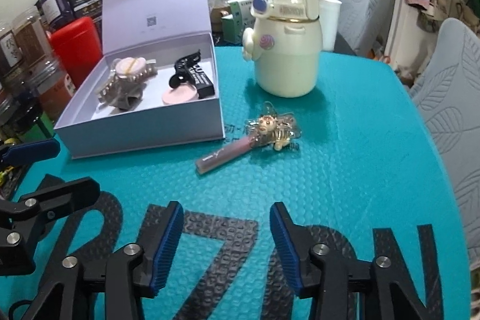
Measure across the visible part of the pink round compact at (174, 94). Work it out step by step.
Real size ≈ 4.9 cm
Edge pixels: (162, 98), (196, 89)
Apparent size = √((196 - 162)² + (98 - 89)²) = 35 px
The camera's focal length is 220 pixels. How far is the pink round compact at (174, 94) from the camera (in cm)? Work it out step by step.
Distance from the camera = focal length · real size / apparent size = 220 · 4.9 / 35 = 30.8 cm
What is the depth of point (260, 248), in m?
0.170
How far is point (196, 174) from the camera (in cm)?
22.7
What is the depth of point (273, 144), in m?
0.242
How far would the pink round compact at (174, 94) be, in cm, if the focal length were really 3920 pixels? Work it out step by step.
Distance from the camera = focal length · real size / apparent size = 3920 · 4.9 / 35 = 548.8 cm
